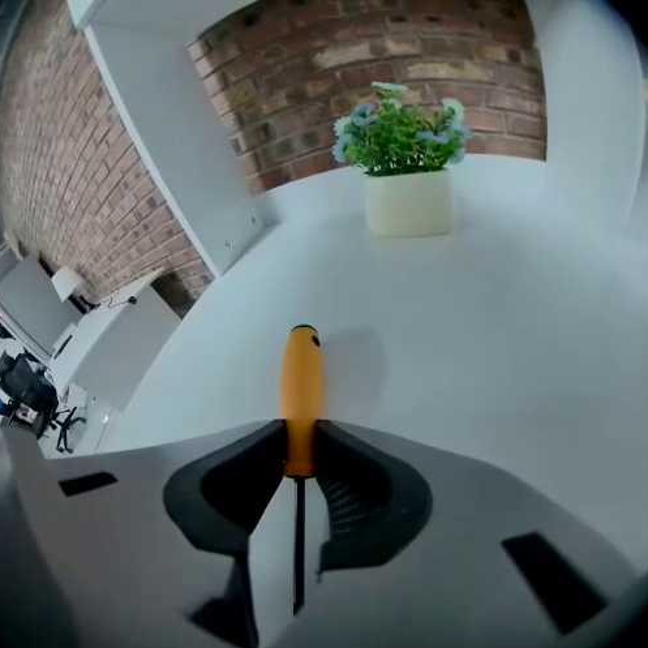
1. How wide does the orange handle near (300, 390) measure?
approximately 2.7 centimetres
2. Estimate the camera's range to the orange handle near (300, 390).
approximately 11.4 centimetres
